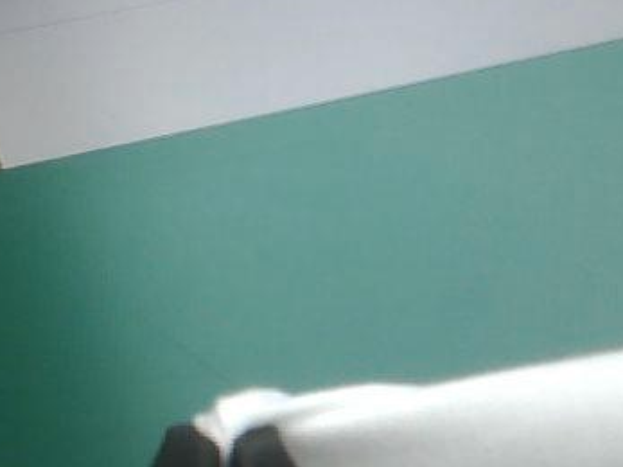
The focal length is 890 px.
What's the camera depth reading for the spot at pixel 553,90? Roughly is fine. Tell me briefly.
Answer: Roughly 0.8 meters from the viewpoint.
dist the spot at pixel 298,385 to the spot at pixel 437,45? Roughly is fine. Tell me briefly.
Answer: Straight line: 1.7 meters.
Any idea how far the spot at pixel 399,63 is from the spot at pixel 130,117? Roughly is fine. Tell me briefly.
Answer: Best guess: 0.6 meters.
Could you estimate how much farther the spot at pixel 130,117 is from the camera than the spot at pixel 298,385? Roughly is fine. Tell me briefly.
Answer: Around 1.4 meters deeper.
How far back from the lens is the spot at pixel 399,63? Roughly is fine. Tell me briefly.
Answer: About 2.1 meters.
